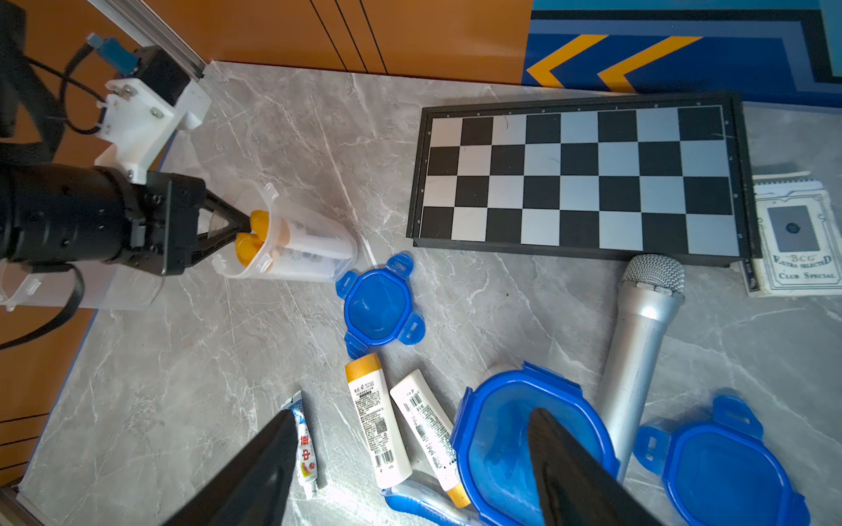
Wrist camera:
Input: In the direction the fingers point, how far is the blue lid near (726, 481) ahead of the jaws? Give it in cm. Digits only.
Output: 8.0
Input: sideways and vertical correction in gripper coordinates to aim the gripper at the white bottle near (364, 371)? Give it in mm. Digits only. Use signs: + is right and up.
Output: (-54, -161)
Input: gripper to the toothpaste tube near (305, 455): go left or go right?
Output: left
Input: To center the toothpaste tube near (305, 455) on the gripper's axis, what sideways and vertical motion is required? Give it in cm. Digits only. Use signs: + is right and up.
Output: (-11.9, -24.2)
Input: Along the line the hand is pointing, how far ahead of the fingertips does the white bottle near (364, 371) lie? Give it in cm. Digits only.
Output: 17.4
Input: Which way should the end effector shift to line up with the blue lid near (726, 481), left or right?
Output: right
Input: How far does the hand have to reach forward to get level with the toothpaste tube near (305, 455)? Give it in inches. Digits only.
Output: 5.4
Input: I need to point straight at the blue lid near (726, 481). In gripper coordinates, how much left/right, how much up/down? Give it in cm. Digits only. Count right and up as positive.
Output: (25.8, -17.5)
